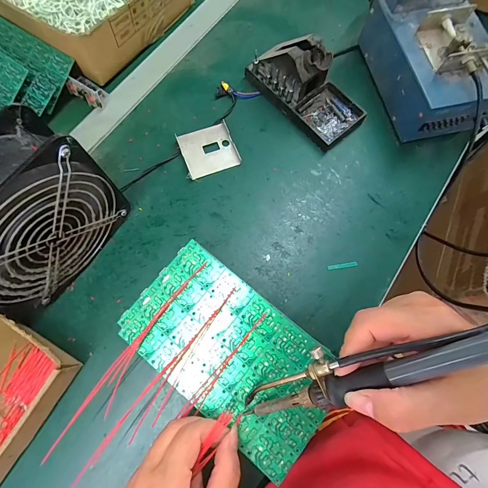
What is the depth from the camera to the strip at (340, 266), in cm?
35.0
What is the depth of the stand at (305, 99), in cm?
37.9
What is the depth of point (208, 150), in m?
0.379
